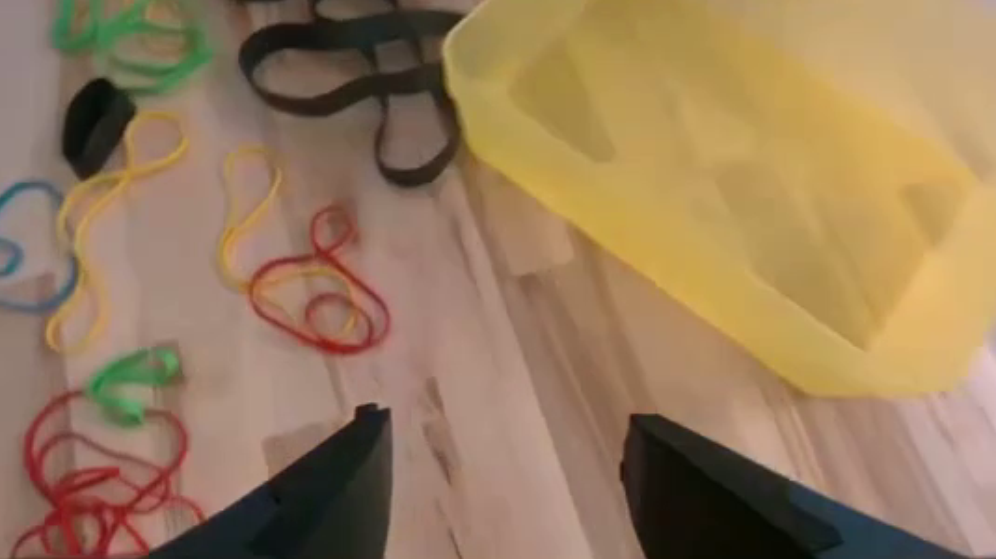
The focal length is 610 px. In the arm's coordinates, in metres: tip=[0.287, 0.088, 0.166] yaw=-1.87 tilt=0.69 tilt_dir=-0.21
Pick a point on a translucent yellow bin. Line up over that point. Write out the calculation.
Translucent yellow bin: pixel (779, 136)
Going straight down, the gripper lands at: (508, 490)
Offset right in the picture ≈ 0.156 m
Offset up in the picture ≈ 0.190 m
Picture right, in the arm's axes = (cos(yaw), sin(yaw)) = (cos(-1.87), sin(-1.87)) = (-0.295, -0.956)
Picture up, in the arm's axes = (-sin(yaw), cos(yaw)) = (0.956, -0.295)
Move = offset right × picture right + offset up × picture up = 0.156 × (-0.295, -0.956) + 0.190 × (0.956, -0.295) = (0.136, -0.205) m
Target = tip + move = (0.287, 0.088) + (0.136, -0.205) = (0.423, -0.117) m
Distance to move = √(0.136² + (-0.205)²) = 0.246 m
Already lined up (within 0.02 m)? 0.246 ≥ 0.02, so no
